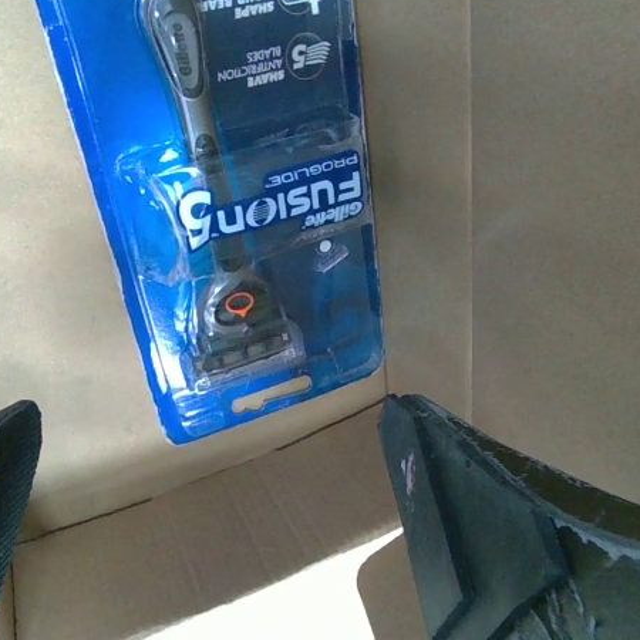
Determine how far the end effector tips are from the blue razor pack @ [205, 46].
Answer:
11.5 centimeters
